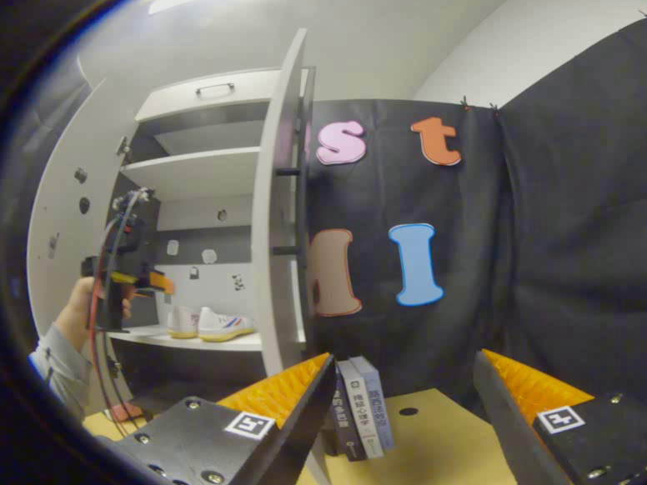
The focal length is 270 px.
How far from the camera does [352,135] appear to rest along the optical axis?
1.006 meters

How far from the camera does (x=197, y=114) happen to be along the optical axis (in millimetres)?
602

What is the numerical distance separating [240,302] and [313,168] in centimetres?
58.5

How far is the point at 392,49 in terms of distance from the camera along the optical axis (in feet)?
5.584

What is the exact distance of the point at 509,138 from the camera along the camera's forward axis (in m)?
0.890

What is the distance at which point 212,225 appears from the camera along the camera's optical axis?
0.808 meters

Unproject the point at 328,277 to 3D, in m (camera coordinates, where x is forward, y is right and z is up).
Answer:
(0.859, 0.015, -0.126)

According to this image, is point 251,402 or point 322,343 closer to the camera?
point 251,402

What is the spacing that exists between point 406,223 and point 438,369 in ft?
2.001

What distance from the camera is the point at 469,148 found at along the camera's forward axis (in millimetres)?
941

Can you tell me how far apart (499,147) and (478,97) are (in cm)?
65.9

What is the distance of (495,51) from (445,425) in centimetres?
217.1

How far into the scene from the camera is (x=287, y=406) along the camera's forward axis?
0.306 ft

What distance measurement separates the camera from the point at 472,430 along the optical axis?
1.363 feet

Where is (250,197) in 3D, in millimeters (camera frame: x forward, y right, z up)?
(832, -242, 161)

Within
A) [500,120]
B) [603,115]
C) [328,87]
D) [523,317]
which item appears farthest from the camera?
[328,87]

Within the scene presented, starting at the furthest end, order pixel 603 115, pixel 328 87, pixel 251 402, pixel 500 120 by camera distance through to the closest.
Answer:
pixel 328 87, pixel 500 120, pixel 603 115, pixel 251 402

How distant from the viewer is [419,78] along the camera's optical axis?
2.054 meters

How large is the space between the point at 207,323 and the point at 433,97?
7.864 ft

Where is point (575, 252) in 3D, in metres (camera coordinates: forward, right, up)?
(0.561, 0.784, -0.034)

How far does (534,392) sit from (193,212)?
92.9 centimetres

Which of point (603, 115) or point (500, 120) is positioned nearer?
point (603, 115)

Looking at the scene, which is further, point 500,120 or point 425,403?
point 500,120
